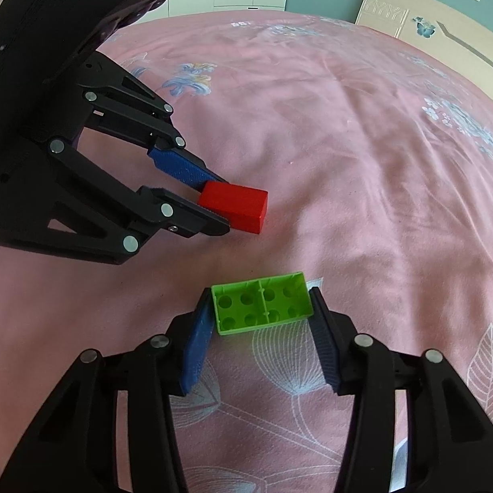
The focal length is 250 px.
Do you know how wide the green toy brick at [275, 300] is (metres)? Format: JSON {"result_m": 0.021}
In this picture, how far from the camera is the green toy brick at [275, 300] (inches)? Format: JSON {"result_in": 4.2}
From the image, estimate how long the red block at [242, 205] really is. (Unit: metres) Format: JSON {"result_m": 0.041}
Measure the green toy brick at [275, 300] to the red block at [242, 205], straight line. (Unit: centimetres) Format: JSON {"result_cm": 6.0}
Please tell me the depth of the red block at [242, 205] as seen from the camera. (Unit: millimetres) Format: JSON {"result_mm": 141}
